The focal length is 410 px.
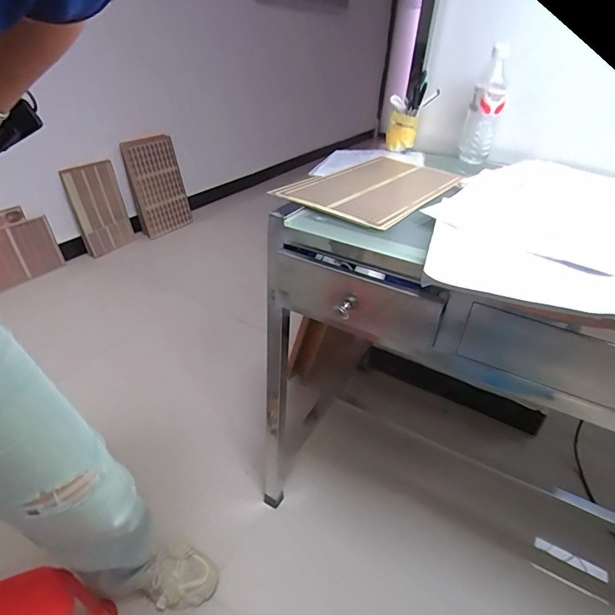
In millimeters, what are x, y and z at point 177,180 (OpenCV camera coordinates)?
(-678, -663, 2146)

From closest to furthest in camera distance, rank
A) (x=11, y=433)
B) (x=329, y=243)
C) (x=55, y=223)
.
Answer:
1. (x=11, y=433)
2. (x=329, y=243)
3. (x=55, y=223)

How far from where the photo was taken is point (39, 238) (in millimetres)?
1718

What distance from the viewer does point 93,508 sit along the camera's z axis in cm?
52.3

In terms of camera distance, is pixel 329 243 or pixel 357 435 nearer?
pixel 329 243

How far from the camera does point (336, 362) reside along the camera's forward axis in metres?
1.393

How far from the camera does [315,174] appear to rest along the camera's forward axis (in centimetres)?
77.7

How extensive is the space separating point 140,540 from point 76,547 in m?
0.192

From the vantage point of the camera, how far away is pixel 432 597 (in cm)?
105.5

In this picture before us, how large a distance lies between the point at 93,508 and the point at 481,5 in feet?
3.598

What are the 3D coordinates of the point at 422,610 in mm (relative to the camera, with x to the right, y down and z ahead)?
(301, 791, 1075)

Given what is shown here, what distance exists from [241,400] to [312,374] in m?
0.763

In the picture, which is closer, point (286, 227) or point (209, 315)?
point (286, 227)

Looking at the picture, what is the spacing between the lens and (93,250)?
1.897m

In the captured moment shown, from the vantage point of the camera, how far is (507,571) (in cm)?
97.3

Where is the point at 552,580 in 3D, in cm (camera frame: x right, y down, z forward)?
(58.0, 64.8, 97.5)

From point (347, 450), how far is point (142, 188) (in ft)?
5.162

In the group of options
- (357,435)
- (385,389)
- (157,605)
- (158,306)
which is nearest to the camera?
(157,605)

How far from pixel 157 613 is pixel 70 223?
1588 millimetres

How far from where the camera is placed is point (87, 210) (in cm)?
185.9

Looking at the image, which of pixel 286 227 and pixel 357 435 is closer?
pixel 286 227

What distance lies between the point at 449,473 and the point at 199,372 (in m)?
1.408

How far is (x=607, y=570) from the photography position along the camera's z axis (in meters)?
0.945
